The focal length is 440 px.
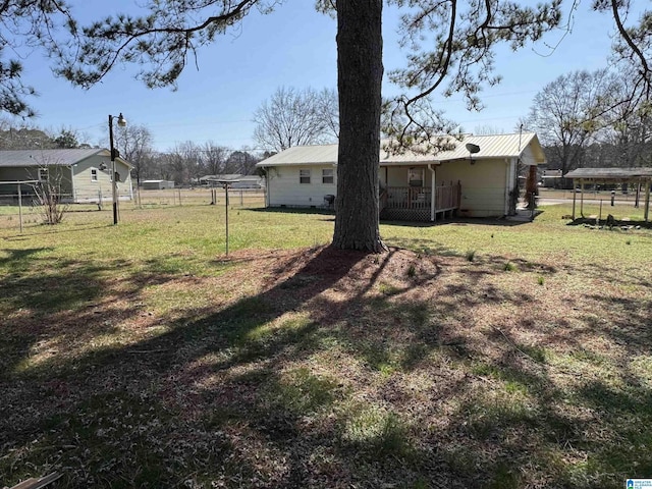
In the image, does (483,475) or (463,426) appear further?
(463,426)

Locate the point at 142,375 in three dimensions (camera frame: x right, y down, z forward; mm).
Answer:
(-1366, 972, 3244)

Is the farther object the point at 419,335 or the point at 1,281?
the point at 1,281

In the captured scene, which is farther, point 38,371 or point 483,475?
point 38,371

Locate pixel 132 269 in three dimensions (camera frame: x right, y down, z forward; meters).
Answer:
(-3.07, 0.40, 6.95)

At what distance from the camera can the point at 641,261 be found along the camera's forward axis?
297 inches

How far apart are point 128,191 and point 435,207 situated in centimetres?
2699

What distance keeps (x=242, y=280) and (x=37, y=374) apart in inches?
115

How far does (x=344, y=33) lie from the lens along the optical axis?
6.18 m

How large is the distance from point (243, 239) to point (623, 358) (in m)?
7.81

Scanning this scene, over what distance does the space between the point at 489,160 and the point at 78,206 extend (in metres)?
22.6

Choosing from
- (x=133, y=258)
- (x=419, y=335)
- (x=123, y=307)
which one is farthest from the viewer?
(x=133, y=258)

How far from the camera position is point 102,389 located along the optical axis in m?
3.02

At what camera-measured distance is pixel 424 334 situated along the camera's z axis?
13.2 feet

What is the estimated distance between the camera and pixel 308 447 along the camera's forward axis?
2.39 m

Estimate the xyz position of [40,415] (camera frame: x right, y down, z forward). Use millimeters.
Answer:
(-1757, 1049, 2686)

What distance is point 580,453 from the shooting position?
232 cm

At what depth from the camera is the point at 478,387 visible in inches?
120

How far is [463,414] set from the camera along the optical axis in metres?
2.71

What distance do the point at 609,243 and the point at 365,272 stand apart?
22.8 ft

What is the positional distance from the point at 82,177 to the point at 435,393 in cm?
3375

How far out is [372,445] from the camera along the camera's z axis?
2.39m

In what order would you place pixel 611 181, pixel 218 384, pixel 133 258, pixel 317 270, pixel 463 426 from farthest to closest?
pixel 611 181, pixel 133 258, pixel 317 270, pixel 218 384, pixel 463 426
